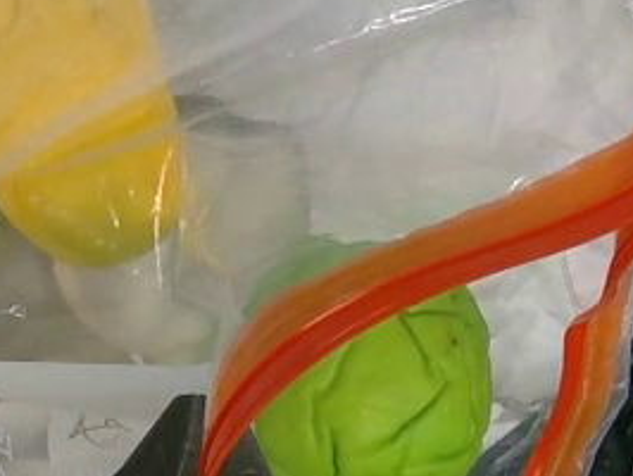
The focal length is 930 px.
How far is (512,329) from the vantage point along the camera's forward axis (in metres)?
0.434

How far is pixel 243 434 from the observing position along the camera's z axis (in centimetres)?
11.7

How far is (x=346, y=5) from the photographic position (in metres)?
0.335

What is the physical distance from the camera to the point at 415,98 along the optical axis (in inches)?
13.61

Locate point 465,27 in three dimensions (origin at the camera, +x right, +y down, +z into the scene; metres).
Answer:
(0.055, -0.078, 0.360)

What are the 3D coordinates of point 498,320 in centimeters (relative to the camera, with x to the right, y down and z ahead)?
(8.2, 3.8, 42.9)

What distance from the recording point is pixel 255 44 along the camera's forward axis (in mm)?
317

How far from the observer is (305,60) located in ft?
1.069

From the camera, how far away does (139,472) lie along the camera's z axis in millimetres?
106

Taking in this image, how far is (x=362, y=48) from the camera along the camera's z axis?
0.337 m

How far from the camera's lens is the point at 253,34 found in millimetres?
317
